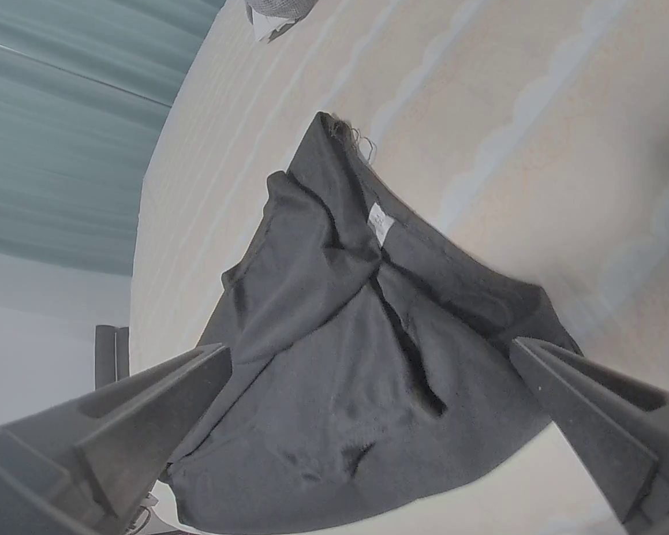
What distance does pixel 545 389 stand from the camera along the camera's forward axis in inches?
2.83

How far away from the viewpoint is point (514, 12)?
10.3 centimetres

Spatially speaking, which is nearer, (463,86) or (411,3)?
(463,86)

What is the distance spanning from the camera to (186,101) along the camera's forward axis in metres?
0.815

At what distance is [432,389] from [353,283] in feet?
0.222

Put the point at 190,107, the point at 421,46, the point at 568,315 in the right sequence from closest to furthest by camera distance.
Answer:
1. the point at 568,315
2. the point at 421,46
3. the point at 190,107

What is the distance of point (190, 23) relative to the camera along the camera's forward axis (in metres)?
1.048

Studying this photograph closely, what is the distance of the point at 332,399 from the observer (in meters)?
0.162

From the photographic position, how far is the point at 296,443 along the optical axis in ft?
0.625

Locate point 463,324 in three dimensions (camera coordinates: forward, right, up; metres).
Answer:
(0.120, 0.053, -0.025)

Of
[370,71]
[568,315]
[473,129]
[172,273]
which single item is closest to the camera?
[568,315]

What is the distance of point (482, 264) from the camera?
122 mm

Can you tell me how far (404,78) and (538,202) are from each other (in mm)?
116

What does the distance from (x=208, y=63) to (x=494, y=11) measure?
0.839m

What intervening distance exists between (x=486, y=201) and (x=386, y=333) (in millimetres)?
79

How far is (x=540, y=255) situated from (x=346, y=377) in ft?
0.369

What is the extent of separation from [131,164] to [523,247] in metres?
2.040

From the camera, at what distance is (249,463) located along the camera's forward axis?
23.9 centimetres

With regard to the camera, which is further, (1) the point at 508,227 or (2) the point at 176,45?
(2) the point at 176,45

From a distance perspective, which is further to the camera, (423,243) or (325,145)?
(325,145)

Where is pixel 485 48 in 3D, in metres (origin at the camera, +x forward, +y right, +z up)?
(0.118, 0.079, 0.113)

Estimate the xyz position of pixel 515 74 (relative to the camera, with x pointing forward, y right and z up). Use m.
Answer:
(0.107, 0.086, 0.089)

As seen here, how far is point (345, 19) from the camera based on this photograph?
8.39 inches
